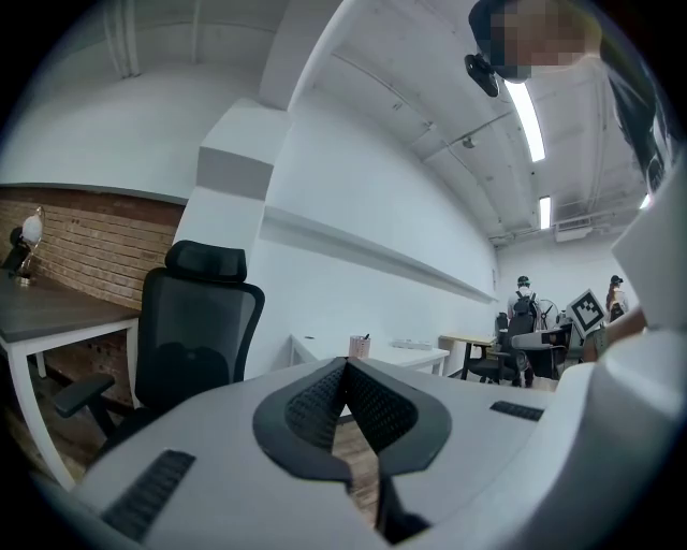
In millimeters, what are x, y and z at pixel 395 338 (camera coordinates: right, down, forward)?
(491, 609, 1432)

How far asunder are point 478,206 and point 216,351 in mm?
4084

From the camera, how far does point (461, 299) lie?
226.2 cm

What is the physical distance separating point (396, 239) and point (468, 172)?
2.009 meters

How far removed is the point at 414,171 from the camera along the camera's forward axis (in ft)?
5.737

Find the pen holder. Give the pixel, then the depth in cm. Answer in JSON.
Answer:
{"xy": [360, 347], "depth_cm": 58.3}

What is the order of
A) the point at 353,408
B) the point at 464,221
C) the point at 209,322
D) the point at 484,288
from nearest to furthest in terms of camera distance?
the point at 353,408
the point at 209,322
the point at 464,221
the point at 484,288

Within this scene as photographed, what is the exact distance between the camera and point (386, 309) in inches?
55.65

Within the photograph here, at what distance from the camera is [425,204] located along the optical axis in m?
1.728

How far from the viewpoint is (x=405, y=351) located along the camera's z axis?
83.6 cm

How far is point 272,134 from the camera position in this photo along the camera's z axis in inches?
28.01

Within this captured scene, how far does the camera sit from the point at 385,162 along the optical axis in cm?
146.0

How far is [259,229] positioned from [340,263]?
0.624m

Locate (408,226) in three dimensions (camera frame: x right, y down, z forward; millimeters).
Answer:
(628, -469, 1471)

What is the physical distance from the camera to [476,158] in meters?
1.651

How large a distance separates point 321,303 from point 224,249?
2.266ft

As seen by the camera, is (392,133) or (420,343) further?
(392,133)

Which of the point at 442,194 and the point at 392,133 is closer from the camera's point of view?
the point at 392,133
